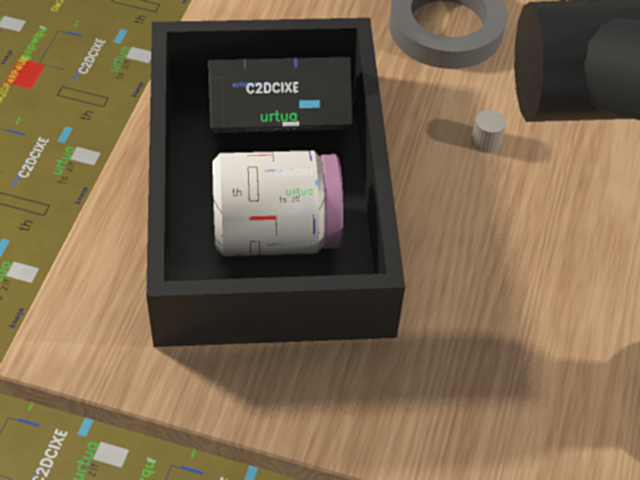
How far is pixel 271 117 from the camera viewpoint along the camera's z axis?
1.057m

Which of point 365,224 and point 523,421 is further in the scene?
point 365,224

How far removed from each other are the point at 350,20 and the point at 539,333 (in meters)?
0.336

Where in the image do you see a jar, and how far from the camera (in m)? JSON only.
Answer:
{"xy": [277, 203], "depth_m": 0.988}

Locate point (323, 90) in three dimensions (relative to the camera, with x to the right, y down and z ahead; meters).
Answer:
(0.003, -0.130, 1.060)

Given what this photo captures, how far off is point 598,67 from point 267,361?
13.78 inches

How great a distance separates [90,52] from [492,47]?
145.2cm

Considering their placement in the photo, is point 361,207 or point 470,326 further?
point 361,207

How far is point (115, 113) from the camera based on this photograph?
2393 millimetres

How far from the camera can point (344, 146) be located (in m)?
1.128

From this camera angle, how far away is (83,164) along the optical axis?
91.11 inches

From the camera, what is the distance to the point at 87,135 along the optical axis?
2.357 metres

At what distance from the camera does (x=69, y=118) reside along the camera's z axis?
2381mm

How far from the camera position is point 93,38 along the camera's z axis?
98.91 inches

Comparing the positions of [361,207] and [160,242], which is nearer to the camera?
[160,242]

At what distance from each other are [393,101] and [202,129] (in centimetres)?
18.5

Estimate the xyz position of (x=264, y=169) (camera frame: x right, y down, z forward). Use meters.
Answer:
(-0.045, -0.057, 0.997)

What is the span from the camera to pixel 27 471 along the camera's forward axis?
1939 mm
